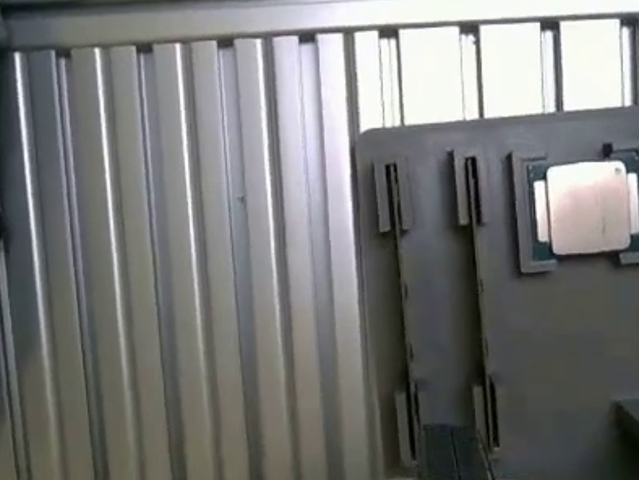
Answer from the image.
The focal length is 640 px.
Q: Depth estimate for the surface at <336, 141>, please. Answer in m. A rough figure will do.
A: 0.32 m
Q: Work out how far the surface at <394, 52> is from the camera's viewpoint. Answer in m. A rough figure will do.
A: 0.32 m
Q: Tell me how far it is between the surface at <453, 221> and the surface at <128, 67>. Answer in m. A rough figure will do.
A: 0.18 m
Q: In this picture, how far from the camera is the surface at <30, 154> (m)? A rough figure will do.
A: 0.34 m
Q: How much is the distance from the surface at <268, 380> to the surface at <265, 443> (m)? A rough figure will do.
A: 0.03 m
